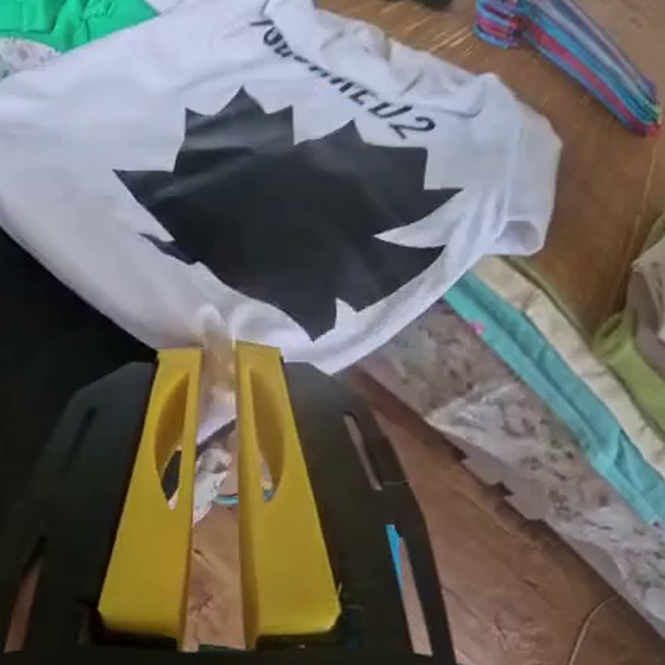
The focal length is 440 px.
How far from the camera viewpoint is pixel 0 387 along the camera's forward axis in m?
0.27

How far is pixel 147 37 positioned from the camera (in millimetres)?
495

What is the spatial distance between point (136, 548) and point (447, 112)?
66.8 cm

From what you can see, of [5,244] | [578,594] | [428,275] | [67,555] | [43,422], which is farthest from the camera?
[578,594]

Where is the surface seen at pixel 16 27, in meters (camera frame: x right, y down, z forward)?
(-0.599, -0.652, 0.618)

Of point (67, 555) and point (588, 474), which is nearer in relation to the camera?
point (67, 555)

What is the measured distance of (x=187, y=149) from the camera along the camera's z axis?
435mm

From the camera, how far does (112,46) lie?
470 mm

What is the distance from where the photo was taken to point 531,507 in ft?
3.20

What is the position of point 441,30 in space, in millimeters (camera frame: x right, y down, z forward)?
(234, -557, 725)

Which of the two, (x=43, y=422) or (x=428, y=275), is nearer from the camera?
(x=43, y=422)

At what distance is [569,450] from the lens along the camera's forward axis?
0.59 m

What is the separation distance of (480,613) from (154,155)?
1.17 meters

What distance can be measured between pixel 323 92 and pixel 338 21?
18.4 centimetres

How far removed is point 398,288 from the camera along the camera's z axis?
0.43 meters

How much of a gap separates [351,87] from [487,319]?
1.192ft

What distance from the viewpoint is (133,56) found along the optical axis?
19.06 inches

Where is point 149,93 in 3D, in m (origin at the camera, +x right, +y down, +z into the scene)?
(-0.220, -0.313, 0.486)

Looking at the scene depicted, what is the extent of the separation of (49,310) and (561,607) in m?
1.33

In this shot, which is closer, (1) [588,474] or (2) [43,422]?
(2) [43,422]

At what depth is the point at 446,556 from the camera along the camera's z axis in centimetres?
98.7

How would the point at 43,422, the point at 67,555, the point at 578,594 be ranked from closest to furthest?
1. the point at 67,555
2. the point at 43,422
3. the point at 578,594

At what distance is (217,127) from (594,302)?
514mm
